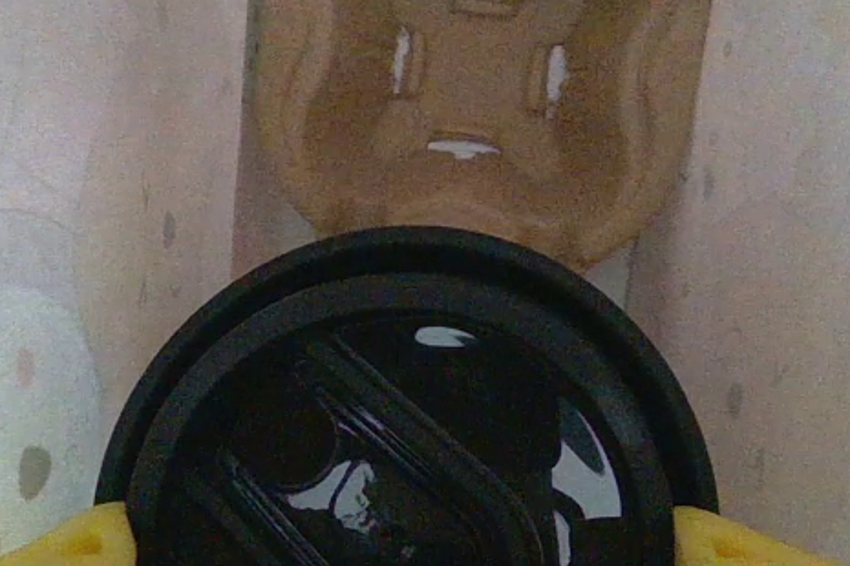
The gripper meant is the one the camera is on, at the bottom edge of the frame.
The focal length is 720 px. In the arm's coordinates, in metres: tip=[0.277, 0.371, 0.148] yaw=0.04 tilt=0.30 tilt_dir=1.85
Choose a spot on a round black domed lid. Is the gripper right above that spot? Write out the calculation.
Round black domed lid: pixel (403, 464)
Where the gripper would land: (419, 554)
Error right in the image ~ -0.002 m
Error up in the image ~ 0.013 m
Image right, in the arm's axes = (cos(yaw), sin(yaw)) = (cos(0.04), sin(0.04)) = (0.999, 0.040)
Image up, in the arm's axes = (-sin(yaw), cos(yaw)) = (-0.040, 0.999)
Move = error right * image right + error up * image up = -0.002 * (0.999, 0.040) + 0.013 * (-0.040, 0.999) = (-0.003, 0.013) m
New position = tip + move = (0.277, 0.371) + (-0.003, 0.013) = (0.274, 0.384) m
Distance to move = sqrt((-0.003)**2 + 0.013**2) = 0.013 m
Lined up (within 0.02 m)? 0.013 < 0.02, so yes
